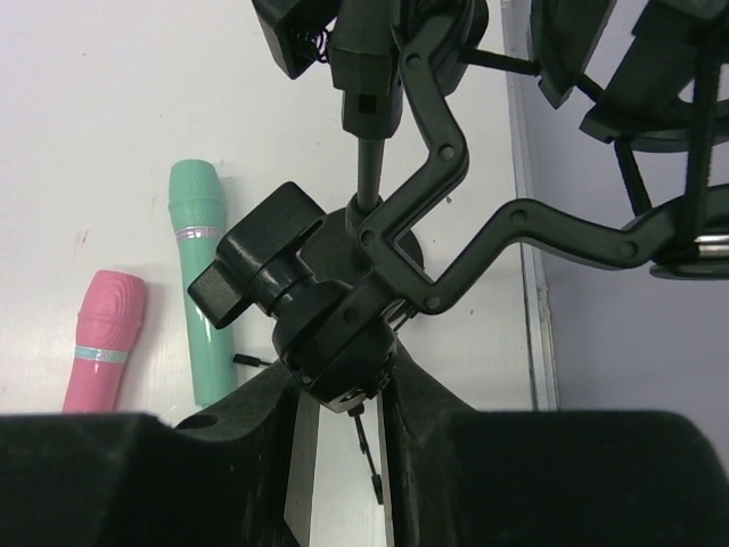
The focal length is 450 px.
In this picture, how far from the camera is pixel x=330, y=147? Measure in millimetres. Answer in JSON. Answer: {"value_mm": 426}
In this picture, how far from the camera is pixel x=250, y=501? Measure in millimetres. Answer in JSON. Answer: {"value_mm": 63}
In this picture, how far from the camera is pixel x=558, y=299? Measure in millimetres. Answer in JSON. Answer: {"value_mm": 411}
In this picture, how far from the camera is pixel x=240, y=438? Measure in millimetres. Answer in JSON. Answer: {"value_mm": 60}
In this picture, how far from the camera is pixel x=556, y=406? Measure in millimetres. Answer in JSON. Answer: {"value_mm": 390}
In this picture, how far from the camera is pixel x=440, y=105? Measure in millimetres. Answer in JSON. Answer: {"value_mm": 107}
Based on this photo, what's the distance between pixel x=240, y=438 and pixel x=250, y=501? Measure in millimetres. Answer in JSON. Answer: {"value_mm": 11}
